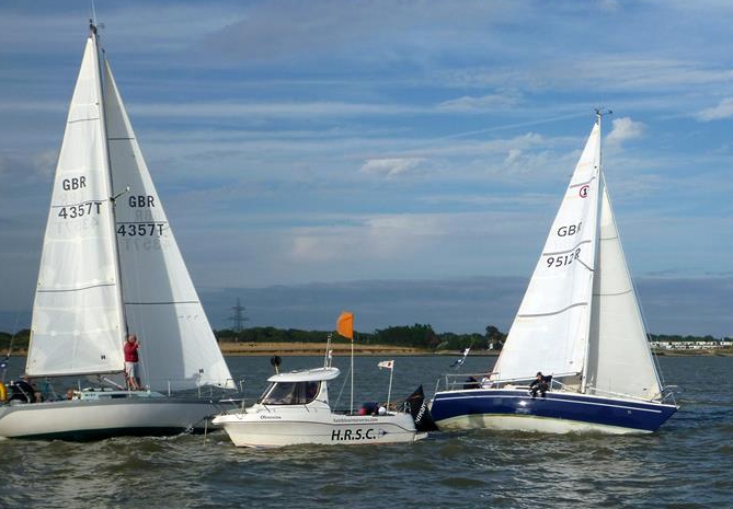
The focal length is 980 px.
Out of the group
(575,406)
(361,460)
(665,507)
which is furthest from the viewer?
(575,406)

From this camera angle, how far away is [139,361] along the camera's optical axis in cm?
2828

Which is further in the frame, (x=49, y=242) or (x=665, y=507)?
(x=49, y=242)

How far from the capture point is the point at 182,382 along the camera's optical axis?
28.7 m

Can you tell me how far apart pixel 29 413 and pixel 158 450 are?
3674mm

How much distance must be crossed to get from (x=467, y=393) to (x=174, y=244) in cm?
1019

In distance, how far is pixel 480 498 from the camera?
20769 millimetres

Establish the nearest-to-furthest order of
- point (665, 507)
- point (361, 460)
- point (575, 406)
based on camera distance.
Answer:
1. point (665, 507)
2. point (361, 460)
3. point (575, 406)

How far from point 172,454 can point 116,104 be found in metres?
10.7

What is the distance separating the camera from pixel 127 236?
95.6 feet

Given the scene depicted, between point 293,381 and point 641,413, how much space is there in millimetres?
11047

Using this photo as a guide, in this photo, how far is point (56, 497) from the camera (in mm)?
20051

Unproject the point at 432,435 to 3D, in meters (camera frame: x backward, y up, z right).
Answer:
(-29.95, -5.54, 2.01)

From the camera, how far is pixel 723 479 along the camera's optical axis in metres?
23.1

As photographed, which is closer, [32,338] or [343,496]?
[343,496]

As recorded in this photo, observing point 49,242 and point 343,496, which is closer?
point 343,496

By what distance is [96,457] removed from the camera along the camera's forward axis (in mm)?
24728

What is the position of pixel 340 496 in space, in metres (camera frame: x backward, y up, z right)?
(-20.45, -5.08, -0.55)

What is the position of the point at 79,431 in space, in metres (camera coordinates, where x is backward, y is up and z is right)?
(-26.09, -4.78, -7.72)

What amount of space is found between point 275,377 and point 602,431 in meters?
10.4

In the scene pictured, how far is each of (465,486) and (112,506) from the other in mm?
7840

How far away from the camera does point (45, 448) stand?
26.1 meters

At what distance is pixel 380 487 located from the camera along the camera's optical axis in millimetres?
21456
